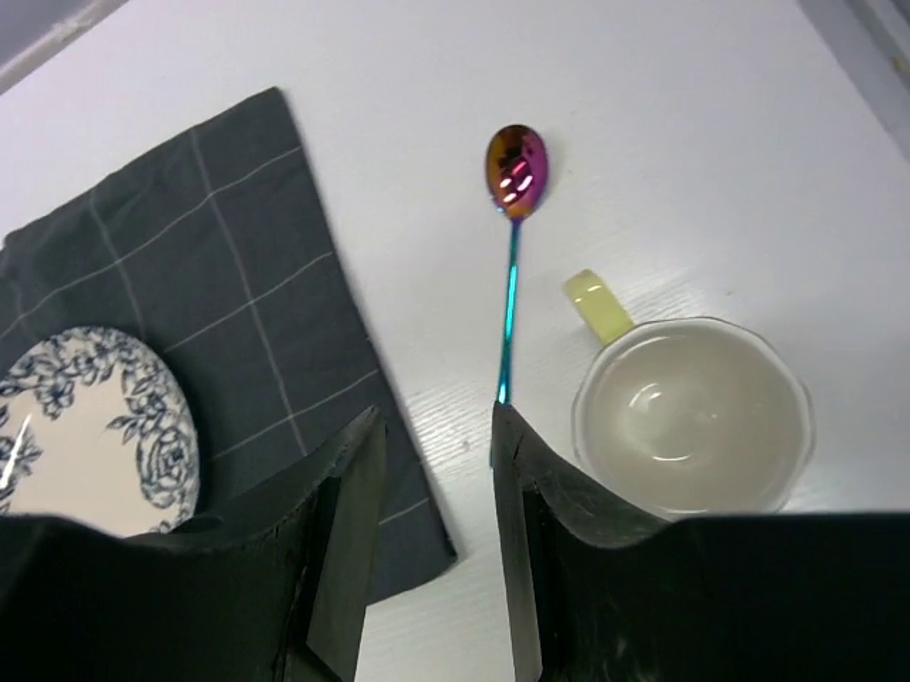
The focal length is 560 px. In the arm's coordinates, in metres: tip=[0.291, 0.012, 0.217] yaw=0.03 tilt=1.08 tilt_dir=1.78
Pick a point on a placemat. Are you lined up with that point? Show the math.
Placemat: pixel (196, 252)
Where the gripper would land, going straight down: (557, 432)
Gap right in the picture ≈ -0.257 m
Gap up in the picture ≈ 0.137 m
Picture right, in the arm's axes = (cos(yaw), sin(yaw)) = (cos(0.03), sin(0.03)) = (1.000, 0.030)
Picture up, in the arm's axes = (-sin(yaw), cos(yaw)) = (-0.030, 1.000)
Move = gap right · picture right + gap up · picture up = -0.257 · (1.000, 0.030) + 0.137 · (-0.030, 1.000) = (-0.261, 0.129) m
Target = tip + move = (0.291, 0.012) + (-0.261, 0.129) = (0.030, 0.141) m
Length of the move = √((-0.261)² + 0.129²) = 0.291 m
Lined up (within 0.02 m)? 0.291 ≥ 0.02, so no
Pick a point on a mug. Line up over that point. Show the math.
Mug: pixel (693, 422)
Where the gripper would land, going straight down: (557, 432)
Gap right in the picture ≈ 0.074 m
Gap up in the picture ≈ 0.004 m
Picture right, in the arm's axes = (cos(yaw), sin(yaw)) = (cos(0.03), sin(0.03)) = (1.000, 0.030)
Picture up, in the arm's axes = (-sin(yaw), cos(yaw)) = (-0.030, 1.000)
Move = gap right · picture right + gap up · picture up = 0.074 · (1.000, 0.030) + 0.004 · (-0.030, 1.000) = (0.074, 0.006) m
Target = tip + move = (0.291, 0.012) + (0.074, 0.006) = (0.365, 0.018) m
Length of the move = √(0.074² + 0.006²) = 0.074 m
Lined up before the move (within 0.02 m)? 0.074 ≥ 0.02, so no
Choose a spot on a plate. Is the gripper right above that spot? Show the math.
Plate: pixel (100, 444)
Where the gripper would land, going straight down: (557, 432)
Gap right in the picture ≈ -0.338 m
Gap up in the picture ≈ -0.003 m
Picture right, in the arm's axes = (cos(yaw), sin(yaw)) = (cos(0.03), sin(0.03)) = (1.000, 0.030)
Picture up, in the arm's axes = (-sin(yaw), cos(yaw)) = (-0.030, 1.000)
Move = gap right · picture right + gap up · picture up = -0.338 · (1.000, 0.030) + (-0.003) · (-0.030, 1.000) = (-0.338, -0.013) m
Target = tip + move = (0.291, 0.012) + (-0.338, -0.013) = (-0.047, -0.001) m
Length of the move = √((-0.338)² + (-0.013)²) = 0.338 m
Lined up (within 0.02 m)? 0.338 ≥ 0.02, so no
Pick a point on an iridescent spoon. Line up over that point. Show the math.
Iridescent spoon: pixel (516, 152)
Where the gripper would land, going straight down: (557, 432)
Gap right in the picture ≈ -0.013 m
Gap up in the picture ≈ 0.165 m
Picture right, in the arm's axes = (cos(yaw), sin(yaw)) = (cos(0.03), sin(0.03)) = (1.000, 0.030)
Picture up, in the arm's axes = (-sin(yaw), cos(yaw)) = (-0.030, 1.000)
Move = gap right · picture right + gap up · picture up = -0.013 · (1.000, 0.030) + 0.165 · (-0.030, 1.000) = (-0.018, 0.165) m
Target = tip + move = (0.291, 0.012) + (-0.018, 0.165) = (0.273, 0.177) m
Length of the move = √((-0.018)² + 0.165²) = 0.166 m
Lined up before the move (within 0.02 m)? 0.166 ≥ 0.02, so no
